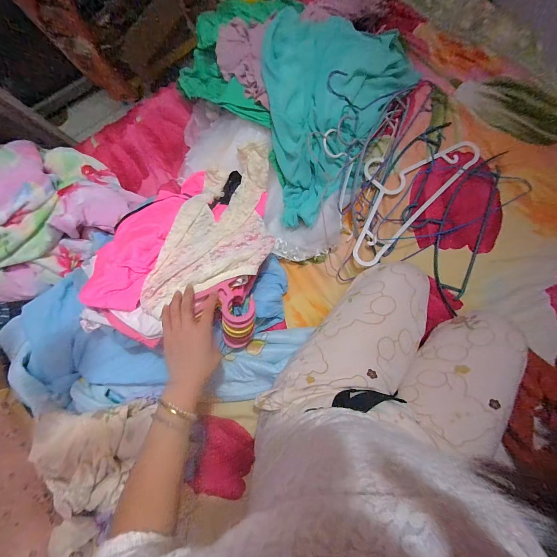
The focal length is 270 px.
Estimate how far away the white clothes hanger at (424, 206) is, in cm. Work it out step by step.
Opposite edges: (473, 142), (354, 262)
Real size: about 38.5 cm
Apparent size = sqrt((473 - 354)^2 + (262 - 142)^2) = 169 px
Distance from the camera = focal length * real size / apparent size = 270 * 38.5 / 169 = 61.5 cm
